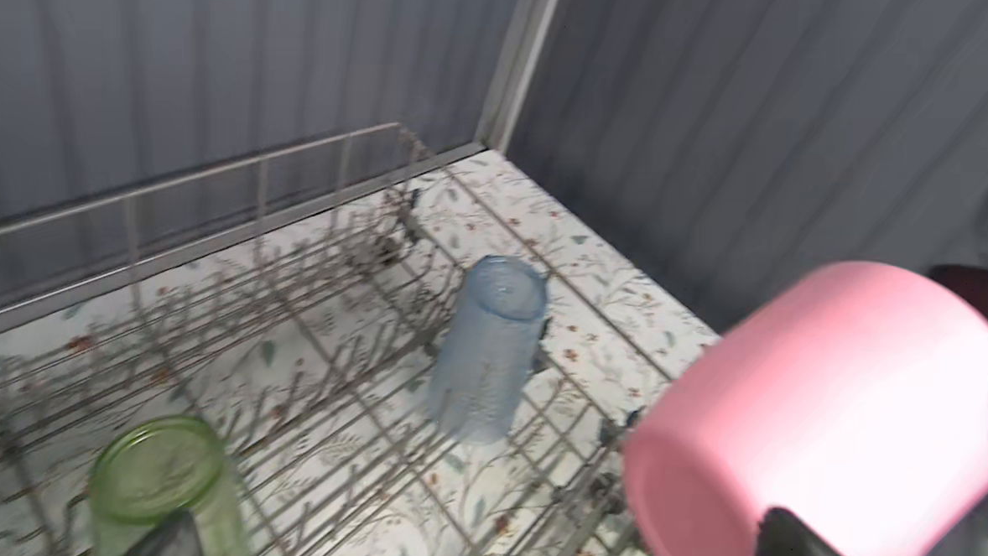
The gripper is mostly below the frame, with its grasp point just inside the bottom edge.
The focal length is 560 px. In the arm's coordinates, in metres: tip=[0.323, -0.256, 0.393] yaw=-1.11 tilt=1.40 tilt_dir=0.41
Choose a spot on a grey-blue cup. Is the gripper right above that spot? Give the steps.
Grey-blue cup: pixel (491, 347)
Going straight down, the gripper lands: below the picture
Gap right in the picture ≈ 0.072 m
Gap up in the picture ≈ 0.241 m
Picture right, in the arm's axes = (cos(yaw), sin(yaw)) = (cos(-1.11), sin(-1.11)) = (0.445, -0.896)
Picture up, in the arm's axes = (-sin(yaw), cos(yaw)) = (0.896, 0.445)
Move = gap right × picture right + gap up × picture up = 0.072 × (0.445, -0.896) + 0.241 × (0.896, 0.445) = (0.248, 0.043) m
Goal = tip + move = (0.323, -0.256) + (0.248, 0.043) = (0.571, -0.213) m
Length of the move = √(0.248² + 0.043²) = 0.252 m
Lined up (within 0.02 m)? 0.252 ≥ 0.02, so no
